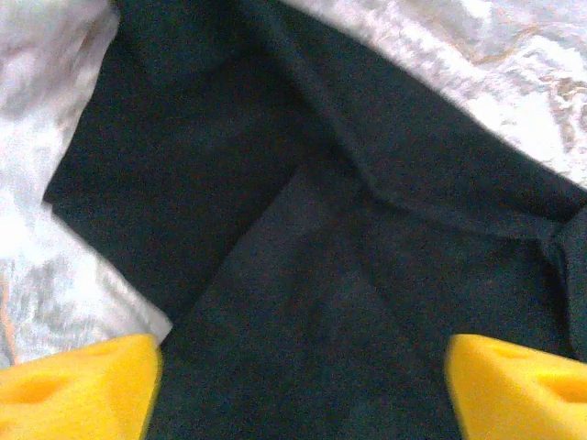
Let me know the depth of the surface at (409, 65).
Its depth is about 19.2 cm.
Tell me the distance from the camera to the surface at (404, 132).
It's 18.1 cm away.
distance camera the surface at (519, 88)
About 20.8 cm.
